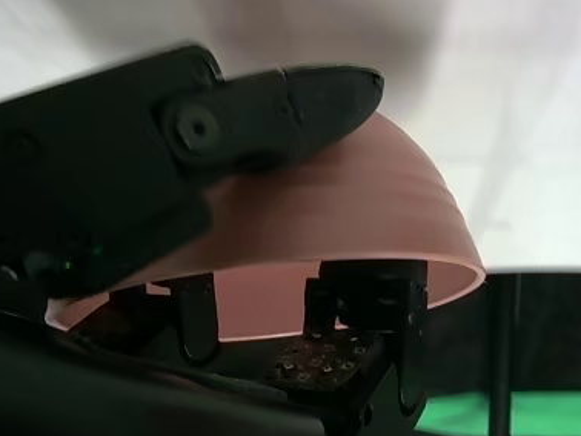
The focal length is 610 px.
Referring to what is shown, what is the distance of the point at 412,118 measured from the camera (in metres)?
0.257

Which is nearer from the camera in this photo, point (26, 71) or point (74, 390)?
point (74, 390)

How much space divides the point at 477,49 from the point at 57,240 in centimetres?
16.6

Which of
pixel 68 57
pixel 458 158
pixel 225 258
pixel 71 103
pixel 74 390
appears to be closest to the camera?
pixel 74 390

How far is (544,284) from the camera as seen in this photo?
2.343 ft

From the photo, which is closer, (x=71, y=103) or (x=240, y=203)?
(x=71, y=103)

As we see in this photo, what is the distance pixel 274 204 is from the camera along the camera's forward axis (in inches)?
4.53

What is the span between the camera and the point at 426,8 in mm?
190

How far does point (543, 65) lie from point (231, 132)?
0.154 meters

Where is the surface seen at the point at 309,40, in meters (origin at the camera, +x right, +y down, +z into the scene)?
(0.007, -0.061, 0.212)

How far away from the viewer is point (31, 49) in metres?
0.237

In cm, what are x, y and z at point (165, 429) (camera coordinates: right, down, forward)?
(-1.4, 2.4, 6.9)

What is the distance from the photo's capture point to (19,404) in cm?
5.9

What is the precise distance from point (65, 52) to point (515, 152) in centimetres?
19.4

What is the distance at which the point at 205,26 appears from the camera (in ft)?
0.694

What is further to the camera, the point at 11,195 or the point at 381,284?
the point at 381,284

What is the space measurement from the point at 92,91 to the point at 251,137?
0.026 m

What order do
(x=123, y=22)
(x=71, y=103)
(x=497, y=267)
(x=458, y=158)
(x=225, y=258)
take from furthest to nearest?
(x=497, y=267) → (x=458, y=158) → (x=123, y=22) → (x=225, y=258) → (x=71, y=103)

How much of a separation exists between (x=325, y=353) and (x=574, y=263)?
0.374m

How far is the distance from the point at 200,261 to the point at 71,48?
0.155 metres

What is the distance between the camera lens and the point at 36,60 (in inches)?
9.61

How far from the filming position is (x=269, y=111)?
4.04 inches

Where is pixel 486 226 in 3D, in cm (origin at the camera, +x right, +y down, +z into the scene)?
(12.4, 0.5, 37.7)
